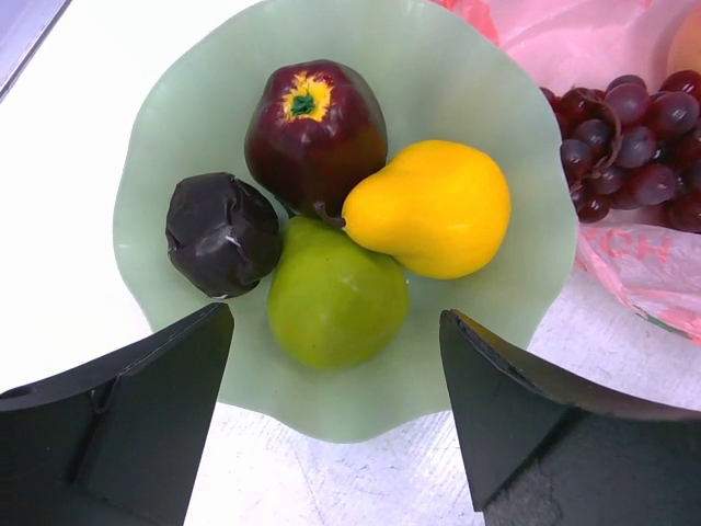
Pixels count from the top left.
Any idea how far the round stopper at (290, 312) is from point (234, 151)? not in frame
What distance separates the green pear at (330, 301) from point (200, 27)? 8.3 inches
